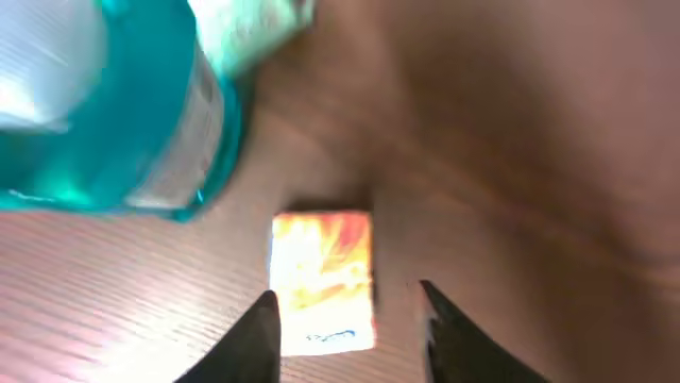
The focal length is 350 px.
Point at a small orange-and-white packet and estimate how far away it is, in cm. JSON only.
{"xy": [322, 279], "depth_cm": 18.0}
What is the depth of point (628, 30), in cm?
25.1
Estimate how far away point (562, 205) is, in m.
0.23
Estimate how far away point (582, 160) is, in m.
0.24
